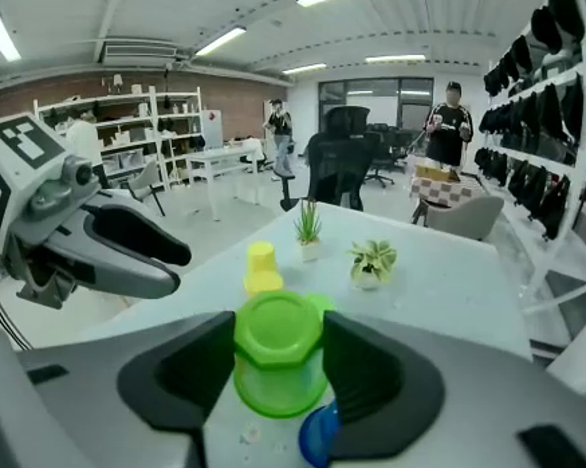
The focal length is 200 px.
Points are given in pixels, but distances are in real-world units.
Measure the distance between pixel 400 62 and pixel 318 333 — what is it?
6377 millimetres

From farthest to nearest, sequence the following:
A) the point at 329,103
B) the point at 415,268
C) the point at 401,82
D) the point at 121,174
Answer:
the point at 329,103, the point at 401,82, the point at 121,174, the point at 415,268

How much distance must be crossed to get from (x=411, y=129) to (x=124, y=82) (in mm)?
6786

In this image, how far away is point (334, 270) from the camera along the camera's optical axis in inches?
16.45

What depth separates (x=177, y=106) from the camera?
318.7 centimetres

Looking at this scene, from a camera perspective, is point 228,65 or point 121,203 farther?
point 228,65

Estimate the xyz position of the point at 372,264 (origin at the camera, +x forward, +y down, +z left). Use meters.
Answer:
(0.327, 0.052, -0.131)

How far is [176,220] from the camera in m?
2.39

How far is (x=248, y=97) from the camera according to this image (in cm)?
474.3

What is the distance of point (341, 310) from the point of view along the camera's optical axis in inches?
12.86

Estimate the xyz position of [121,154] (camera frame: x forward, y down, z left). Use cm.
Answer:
(264.7, -132.1, 298.3)

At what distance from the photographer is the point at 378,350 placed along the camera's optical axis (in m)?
0.07

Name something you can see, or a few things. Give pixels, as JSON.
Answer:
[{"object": "blue cup", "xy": [319, 437]}]

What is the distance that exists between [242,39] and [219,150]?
8.672 ft

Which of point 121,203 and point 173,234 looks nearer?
point 121,203

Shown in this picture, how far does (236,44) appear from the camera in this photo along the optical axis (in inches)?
116.61

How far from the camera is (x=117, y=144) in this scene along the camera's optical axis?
2544mm

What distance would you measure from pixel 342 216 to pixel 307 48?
4.87m
